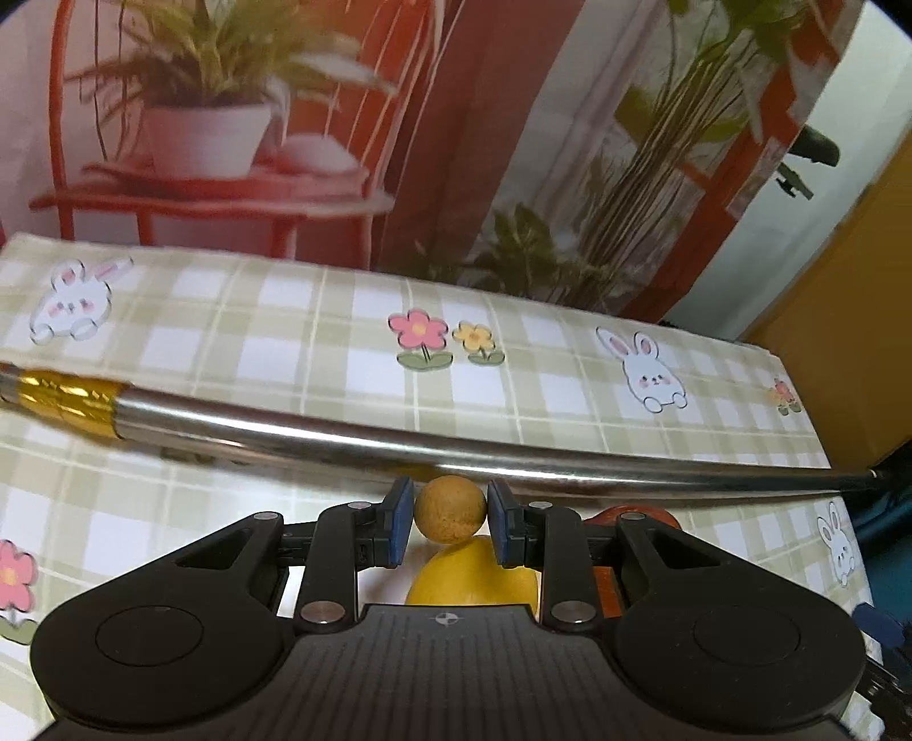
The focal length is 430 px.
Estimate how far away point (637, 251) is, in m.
0.541
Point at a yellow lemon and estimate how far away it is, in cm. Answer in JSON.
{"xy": [473, 575], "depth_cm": 14.6}
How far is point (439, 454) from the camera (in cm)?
20.7
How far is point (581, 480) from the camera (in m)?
0.224
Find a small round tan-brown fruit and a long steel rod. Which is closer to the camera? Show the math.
Small round tan-brown fruit: at (450, 508), depth ≈ 14.3 cm
Long steel rod: at (456, 450), depth ≈ 21.0 cm
Compare the depths: 14.3 < 21.0
Answer: small round tan-brown fruit
